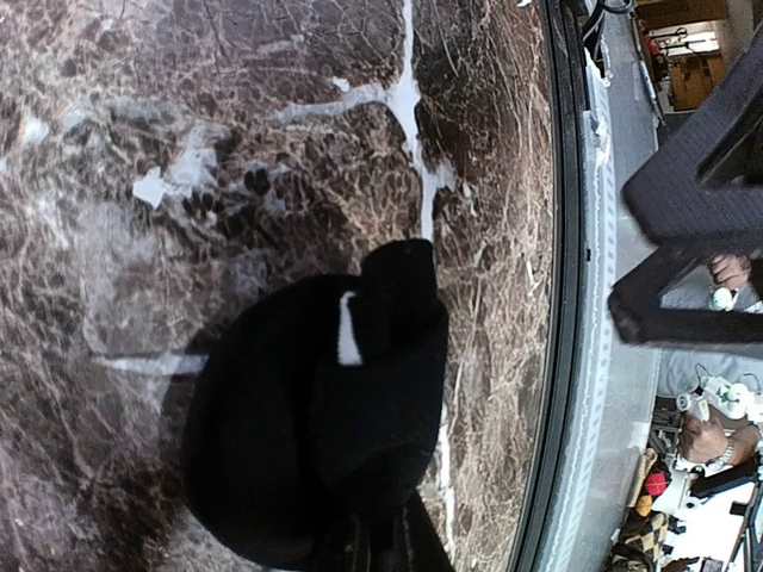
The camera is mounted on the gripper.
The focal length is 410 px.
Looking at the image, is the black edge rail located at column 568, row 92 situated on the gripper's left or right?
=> Confirmed: right.
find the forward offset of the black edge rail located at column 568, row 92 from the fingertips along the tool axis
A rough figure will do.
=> 7in along the approach axis.
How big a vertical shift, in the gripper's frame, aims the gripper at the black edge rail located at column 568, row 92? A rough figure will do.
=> It's 4in up.
